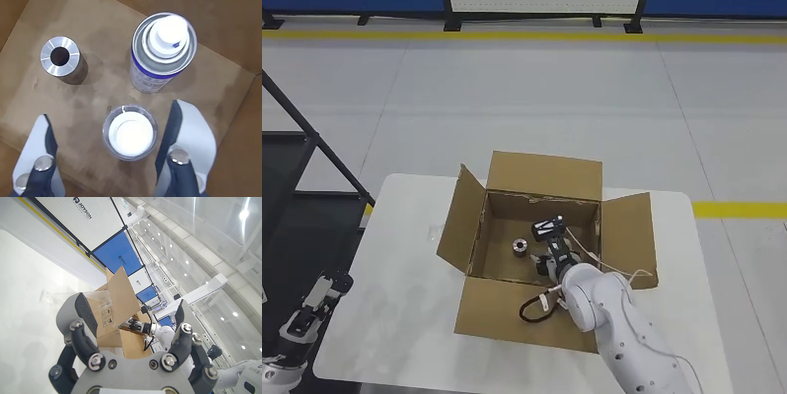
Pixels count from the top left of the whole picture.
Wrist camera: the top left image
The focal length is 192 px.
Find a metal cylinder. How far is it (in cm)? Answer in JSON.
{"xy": [62, 60], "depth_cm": 19.5}
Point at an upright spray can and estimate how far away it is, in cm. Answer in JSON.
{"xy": [164, 52], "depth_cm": 11.6}
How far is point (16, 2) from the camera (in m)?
0.227
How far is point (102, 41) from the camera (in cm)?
23.6
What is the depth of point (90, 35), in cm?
23.7
